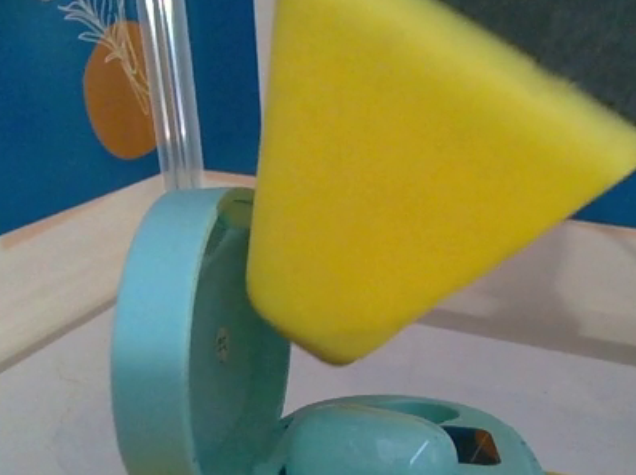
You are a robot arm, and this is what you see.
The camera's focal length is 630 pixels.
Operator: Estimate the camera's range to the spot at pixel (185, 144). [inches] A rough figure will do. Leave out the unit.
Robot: 34
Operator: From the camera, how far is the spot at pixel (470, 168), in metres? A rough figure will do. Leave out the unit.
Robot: 0.05
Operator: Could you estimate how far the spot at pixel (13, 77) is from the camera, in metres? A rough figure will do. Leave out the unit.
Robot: 0.67
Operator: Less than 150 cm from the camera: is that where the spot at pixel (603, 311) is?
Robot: yes
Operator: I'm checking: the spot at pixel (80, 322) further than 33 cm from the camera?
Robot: yes
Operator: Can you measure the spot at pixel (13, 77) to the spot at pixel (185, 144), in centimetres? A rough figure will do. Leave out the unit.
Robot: 24
